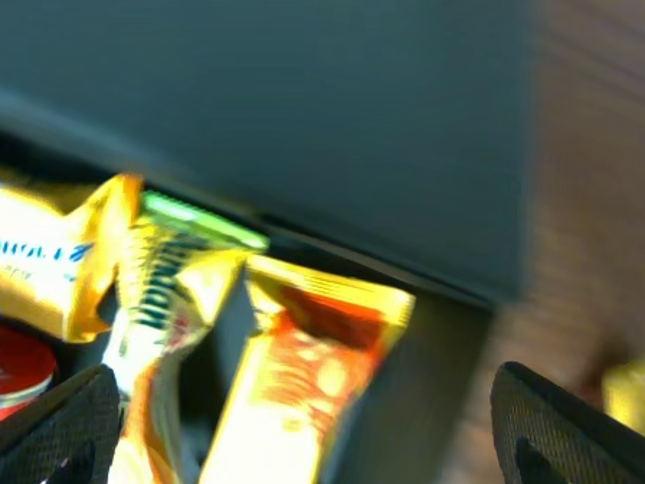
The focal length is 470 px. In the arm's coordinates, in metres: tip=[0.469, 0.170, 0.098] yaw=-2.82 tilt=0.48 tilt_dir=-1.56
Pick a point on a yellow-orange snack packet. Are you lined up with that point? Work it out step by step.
Yellow-orange snack packet: at (10, 251)
Where the gripper would land: (266, 329)
Error right in the image ~ -0.085 m
Error up in the image ~ 0.028 m
Image right, in the arm's axes = (cos(yaw), sin(yaw)) = (cos(-2.82), sin(-2.82)) = (-0.949, -0.316)
Image up, in the arm's axes = (-sin(yaw), cos(yaw)) = (0.316, -0.949)
Move = error right * image right + error up * image up = -0.085 * (-0.949, -0.316) + 0.028 * (0.316, -0.949) = (0.090, 0.000) m
New position = tip + move = (0.469, 0.170) + (0.090, 0.000) = (0.559, 0.170) m
Length of the move = sqrt(0.090**2 + 0.000**2) = 0.090 m
Lined up (within 0.02 m)? 0.090 >= 0.02, so no
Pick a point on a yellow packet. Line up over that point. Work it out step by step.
Yellow packet: at (190, 249)
Where the gripper would land: (266, 329)
Error right in the image ~ -0.027 m
Error up in the image ~ 0.029 m
Image right, in the arm's axes = (cos(yaw), sin(yaw)) = (cos(-2.82), sin(-2.82)) = (-0.949, -0.316)
Image up, in the arm's axes = (-sin(yaw), cos(yaw)) = (0.316, -0.949)
Move = error right * image right + error up * image up = -0.027 * (-0.949, -0.316) + 0.029 * (0.316, -0.949) = (0.035, -0.019) m
New position = tip + move = (0.469, 0.170) + (0.035, -0.019) = (0.504, 0.151) m
Length of the move = sqrt(0.035**2 + (-0.019)**2) = 0.040 m
Lined up to begin with (within 0.02 m)? 0.040 >= 0.02, so no
